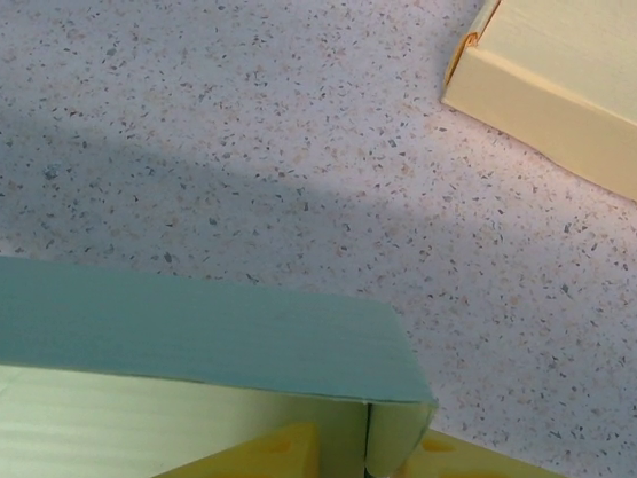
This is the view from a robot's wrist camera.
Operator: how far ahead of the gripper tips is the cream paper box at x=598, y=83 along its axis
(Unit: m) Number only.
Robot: 0.149
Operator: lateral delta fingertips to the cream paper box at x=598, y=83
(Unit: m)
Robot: right by 0.110
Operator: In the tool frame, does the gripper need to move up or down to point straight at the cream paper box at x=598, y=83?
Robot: up
